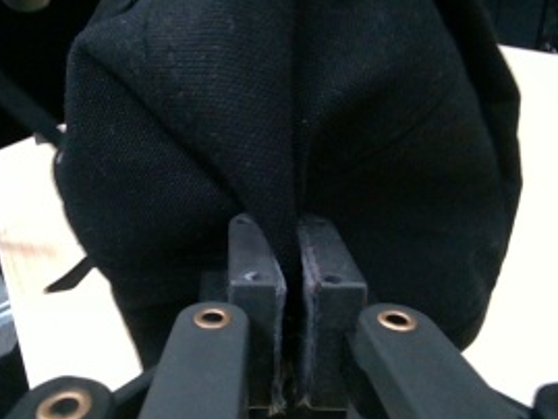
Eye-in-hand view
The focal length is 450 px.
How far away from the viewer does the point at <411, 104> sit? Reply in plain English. Somewhere near 9.8 cm.
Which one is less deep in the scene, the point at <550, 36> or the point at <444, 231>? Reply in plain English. Looks like the point at <444, 231>.
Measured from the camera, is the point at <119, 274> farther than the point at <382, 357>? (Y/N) Y
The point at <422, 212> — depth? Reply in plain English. Depth: 12.3 cm.
